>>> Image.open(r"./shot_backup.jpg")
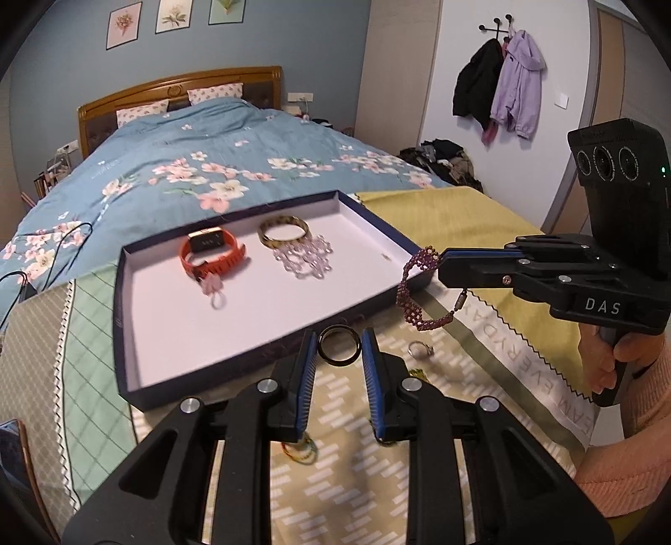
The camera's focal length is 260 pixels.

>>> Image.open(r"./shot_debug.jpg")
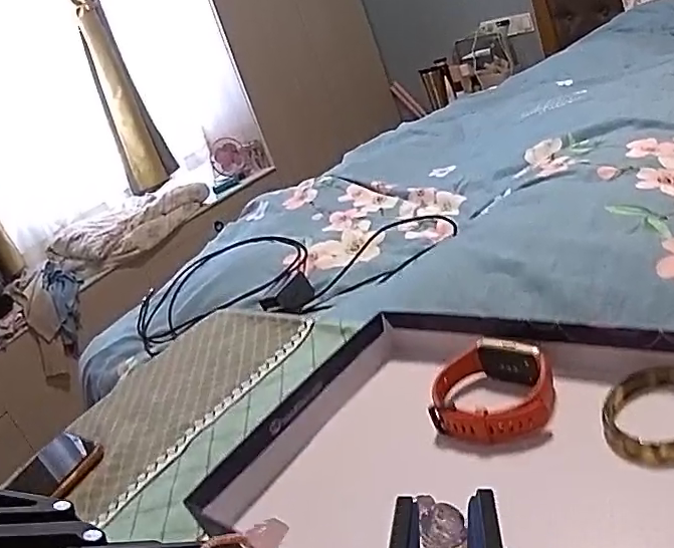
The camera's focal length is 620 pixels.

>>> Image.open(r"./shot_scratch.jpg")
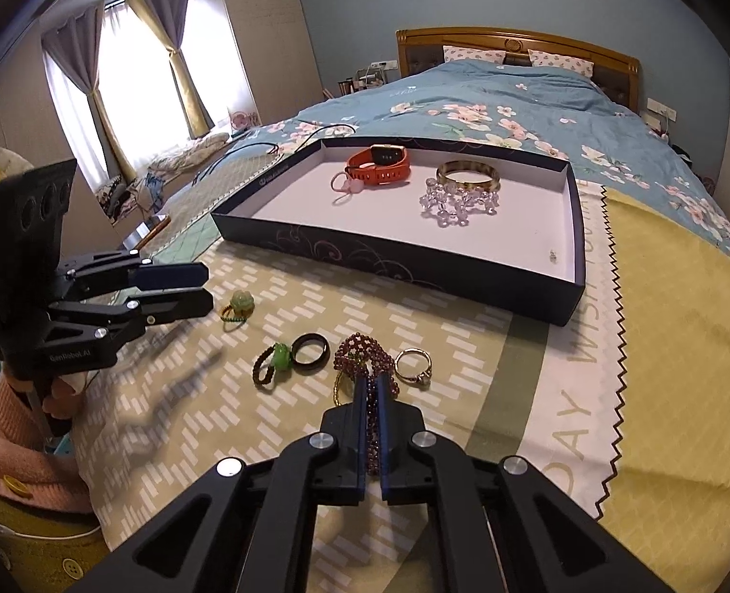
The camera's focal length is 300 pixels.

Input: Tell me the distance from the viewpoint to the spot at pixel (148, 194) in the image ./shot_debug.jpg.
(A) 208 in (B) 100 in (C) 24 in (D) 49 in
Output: (B)
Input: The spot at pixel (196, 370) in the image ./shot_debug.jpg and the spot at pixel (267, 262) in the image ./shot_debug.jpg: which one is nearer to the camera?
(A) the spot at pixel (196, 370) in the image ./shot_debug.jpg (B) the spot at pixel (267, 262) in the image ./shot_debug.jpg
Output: (A)
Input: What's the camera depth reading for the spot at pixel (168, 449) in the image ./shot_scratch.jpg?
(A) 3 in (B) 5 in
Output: (B)
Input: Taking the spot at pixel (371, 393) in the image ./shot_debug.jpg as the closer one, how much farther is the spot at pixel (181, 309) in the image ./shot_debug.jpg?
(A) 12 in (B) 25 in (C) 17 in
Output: (B)
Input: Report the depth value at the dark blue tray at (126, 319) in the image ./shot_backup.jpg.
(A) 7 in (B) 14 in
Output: (A)
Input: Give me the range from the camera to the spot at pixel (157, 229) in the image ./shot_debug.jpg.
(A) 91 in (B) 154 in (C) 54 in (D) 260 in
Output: (A)
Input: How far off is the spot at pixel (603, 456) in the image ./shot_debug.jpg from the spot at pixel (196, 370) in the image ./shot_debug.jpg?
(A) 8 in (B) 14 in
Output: (B)
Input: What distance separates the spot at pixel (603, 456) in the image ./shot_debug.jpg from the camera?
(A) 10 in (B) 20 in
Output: (A)
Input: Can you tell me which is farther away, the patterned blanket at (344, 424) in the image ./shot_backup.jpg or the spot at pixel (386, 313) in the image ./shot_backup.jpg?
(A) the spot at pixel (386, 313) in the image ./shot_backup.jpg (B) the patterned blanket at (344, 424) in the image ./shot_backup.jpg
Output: (A)
